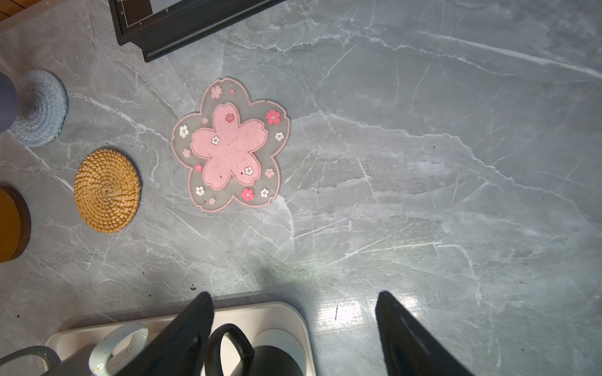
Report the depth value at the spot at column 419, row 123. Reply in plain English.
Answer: From where the picture was taken, the spot at column 419, row 123 is about 8.8 in away.
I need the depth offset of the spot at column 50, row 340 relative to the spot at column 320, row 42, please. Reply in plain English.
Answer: The camera's distance to the spot at column 50, row 340 is greater than its distance to the spot at column 320, row 42 by 2.1 in.
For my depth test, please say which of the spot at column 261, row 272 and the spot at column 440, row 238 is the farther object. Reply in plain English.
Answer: Between the spot at column 440, row 238 and the spot at column 261, row 272, the one that lies farther from the camera is the spot at column 261, row 272.
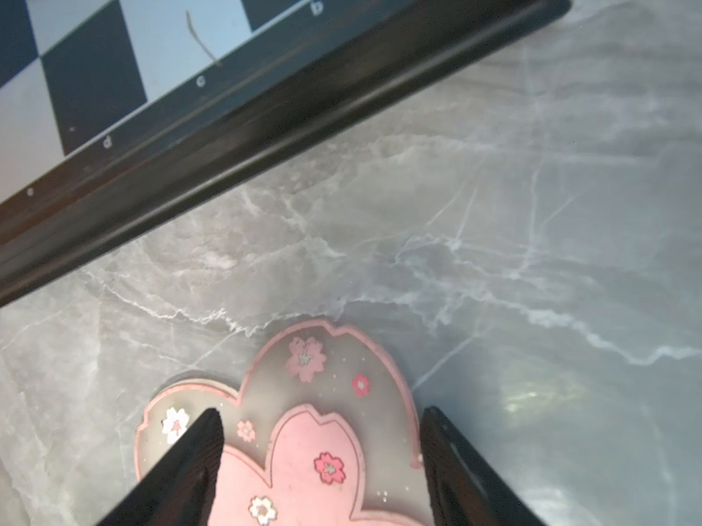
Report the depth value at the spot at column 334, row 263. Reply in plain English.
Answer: From where the picture was taken, the spot at column 334, row 263 is about 4.3 in away.
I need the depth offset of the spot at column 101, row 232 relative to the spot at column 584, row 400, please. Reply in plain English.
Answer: The camera's distance to the spot at column 101, row 232 is greater than its distance to the spot at column 584, row 400 by 0.9 in.
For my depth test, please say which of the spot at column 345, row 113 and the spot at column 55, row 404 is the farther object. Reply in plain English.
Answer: Between the spot at column 55, row 404 and the spot at column 345, row 113, the one that lies farther from the camera is the spot at column 55, row 404.
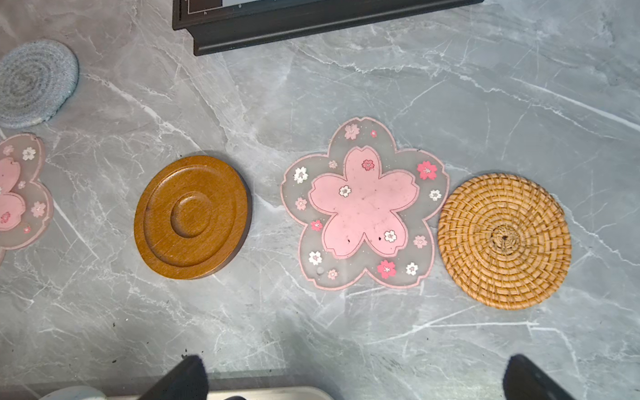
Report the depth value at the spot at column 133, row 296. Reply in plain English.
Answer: From where the picture was taken, the spot at column 133, row 296 is about 11.9 in away.
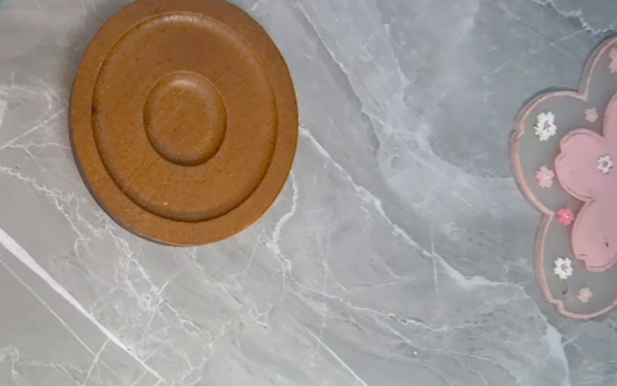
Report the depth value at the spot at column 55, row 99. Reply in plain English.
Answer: From where the picture was taken, the spot at column 55, row 99 is about 9.0 in away.
